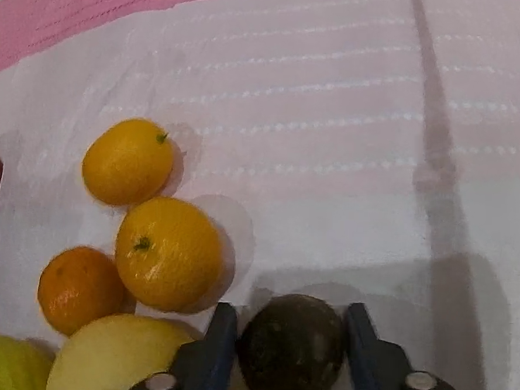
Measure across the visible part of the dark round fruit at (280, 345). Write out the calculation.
Real size ≈ 3.1 cm
Edges: (246, 325), (336, 378)
Size in pixels = sqrt((336 - 246)^2 + (378 - 325)^2) = 104 px
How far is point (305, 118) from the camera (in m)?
0.14
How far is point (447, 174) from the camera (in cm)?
12.4
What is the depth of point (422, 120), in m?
0.13
